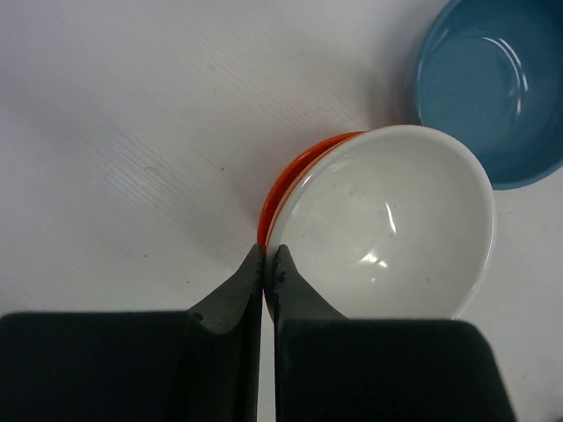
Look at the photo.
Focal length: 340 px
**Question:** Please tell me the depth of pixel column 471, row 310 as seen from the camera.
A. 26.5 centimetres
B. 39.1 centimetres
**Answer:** A. 26.5 centimetres

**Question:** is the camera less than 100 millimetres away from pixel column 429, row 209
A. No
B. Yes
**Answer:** A. No

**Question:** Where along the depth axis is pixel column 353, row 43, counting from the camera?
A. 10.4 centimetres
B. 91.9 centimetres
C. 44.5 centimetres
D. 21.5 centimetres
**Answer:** D. 21.5 centimetres

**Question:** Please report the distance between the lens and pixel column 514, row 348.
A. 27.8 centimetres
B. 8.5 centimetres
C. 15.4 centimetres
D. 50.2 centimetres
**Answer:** A. 27.8 centimetres

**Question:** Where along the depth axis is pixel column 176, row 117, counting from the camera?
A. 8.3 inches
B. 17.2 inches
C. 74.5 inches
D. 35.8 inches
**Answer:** A. 8.3 inches

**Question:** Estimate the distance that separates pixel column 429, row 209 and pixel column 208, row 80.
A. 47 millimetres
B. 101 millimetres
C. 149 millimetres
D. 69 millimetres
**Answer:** C. 149 millimetres

